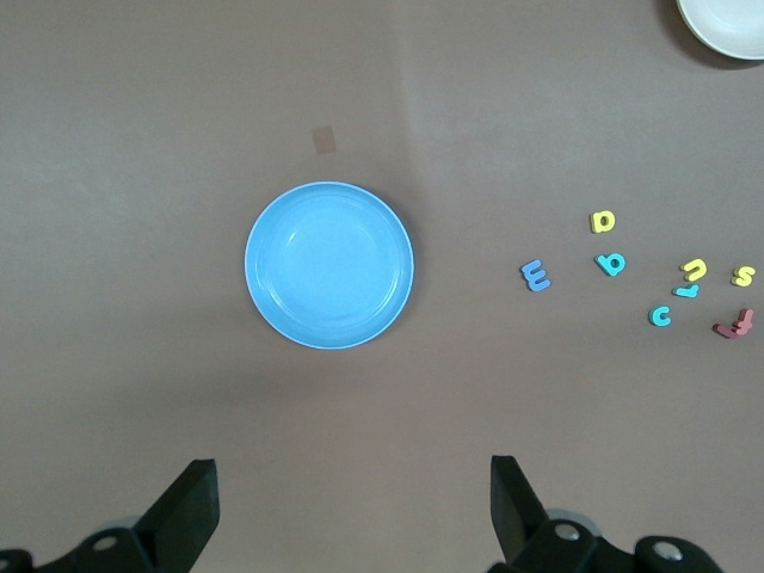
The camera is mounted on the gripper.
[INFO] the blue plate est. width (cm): 20.0
